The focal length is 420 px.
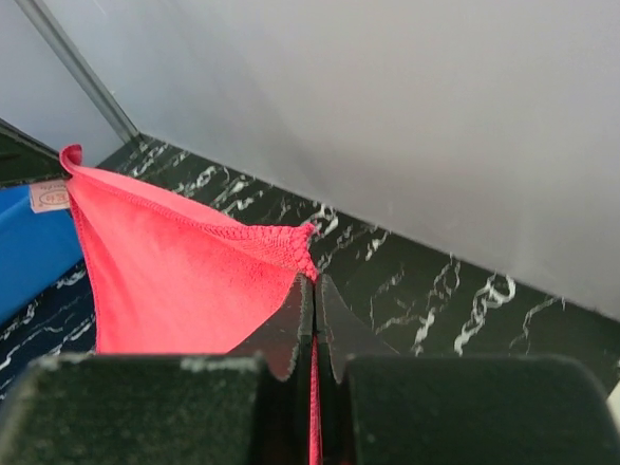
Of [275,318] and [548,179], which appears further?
[548,179]

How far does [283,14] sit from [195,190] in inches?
13.85

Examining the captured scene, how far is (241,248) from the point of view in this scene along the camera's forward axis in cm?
18.5

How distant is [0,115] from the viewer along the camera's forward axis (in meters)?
0.69

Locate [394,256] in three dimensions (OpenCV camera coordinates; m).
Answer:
(0.089, 0.025, 0.433)

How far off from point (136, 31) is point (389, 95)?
368 millimetres

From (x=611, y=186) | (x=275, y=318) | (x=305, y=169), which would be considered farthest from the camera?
(x=305, y=169)

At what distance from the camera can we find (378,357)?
0.113 feet

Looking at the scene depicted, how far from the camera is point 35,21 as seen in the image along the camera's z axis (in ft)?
2.19

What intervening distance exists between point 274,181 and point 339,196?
12.8cm

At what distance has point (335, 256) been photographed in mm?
458

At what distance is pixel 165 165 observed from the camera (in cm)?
70.6

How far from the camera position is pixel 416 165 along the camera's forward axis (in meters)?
0.35

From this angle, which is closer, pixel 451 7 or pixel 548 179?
pixel 451 7

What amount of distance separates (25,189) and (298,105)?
1.925 ft

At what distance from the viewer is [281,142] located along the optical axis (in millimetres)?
482

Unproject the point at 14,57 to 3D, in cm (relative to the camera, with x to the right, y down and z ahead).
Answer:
(-48.2, -28.5, 67.7)

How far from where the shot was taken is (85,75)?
741 millimetres

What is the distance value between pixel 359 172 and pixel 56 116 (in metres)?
0.62

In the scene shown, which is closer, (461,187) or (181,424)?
(181,424)

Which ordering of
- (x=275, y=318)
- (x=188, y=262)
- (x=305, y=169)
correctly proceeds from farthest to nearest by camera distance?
(x=305, y=169) > (x=188, y=262) > (x=275, y=318)

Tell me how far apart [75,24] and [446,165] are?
62.0cm

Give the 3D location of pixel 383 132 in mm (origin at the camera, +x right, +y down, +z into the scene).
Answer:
(63, -86, 353)
